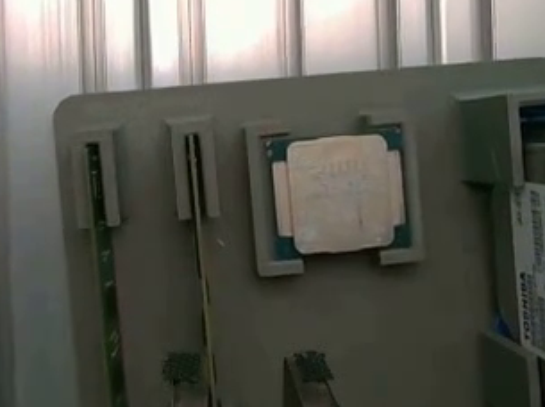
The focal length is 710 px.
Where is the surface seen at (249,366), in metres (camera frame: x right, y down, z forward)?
(-0.010, 0.064, 0.281)

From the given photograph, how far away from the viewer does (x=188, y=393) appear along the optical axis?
0.410 feet

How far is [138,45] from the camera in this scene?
0.274 m

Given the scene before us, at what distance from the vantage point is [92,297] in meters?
0.272

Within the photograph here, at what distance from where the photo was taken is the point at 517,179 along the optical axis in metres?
0.254

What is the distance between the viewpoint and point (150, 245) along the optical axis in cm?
27.2

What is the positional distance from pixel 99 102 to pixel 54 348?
3.91 inches

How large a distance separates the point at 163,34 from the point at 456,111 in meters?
0.121

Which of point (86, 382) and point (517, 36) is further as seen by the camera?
point (517, 36)

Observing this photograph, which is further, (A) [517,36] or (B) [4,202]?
(A) [517,36]

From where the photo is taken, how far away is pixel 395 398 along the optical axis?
292 mm

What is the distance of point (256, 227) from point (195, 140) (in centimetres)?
4.2

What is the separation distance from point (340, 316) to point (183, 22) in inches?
5.22

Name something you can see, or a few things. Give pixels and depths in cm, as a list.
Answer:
- square processor [342,193]: 26.8 cm

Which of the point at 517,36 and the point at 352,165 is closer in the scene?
the point at 352,165

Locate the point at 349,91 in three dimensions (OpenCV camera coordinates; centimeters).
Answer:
(3.0, -4.4, 28.0)

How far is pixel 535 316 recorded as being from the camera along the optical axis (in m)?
0.261

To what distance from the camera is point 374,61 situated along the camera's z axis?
0.288m
